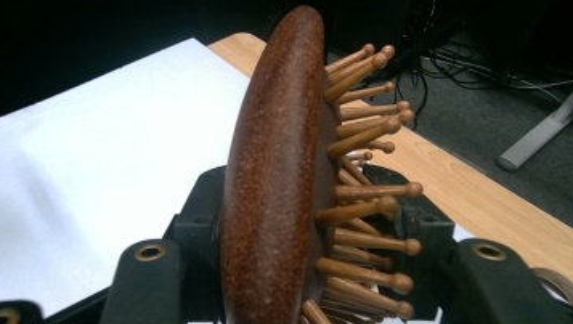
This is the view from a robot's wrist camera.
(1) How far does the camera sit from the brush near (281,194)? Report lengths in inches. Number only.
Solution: 2.5
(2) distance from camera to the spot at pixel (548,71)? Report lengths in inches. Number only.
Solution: 65.5
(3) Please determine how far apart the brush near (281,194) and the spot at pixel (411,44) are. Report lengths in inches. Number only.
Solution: 68.7
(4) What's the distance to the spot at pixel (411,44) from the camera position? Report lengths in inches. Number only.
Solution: 63.9
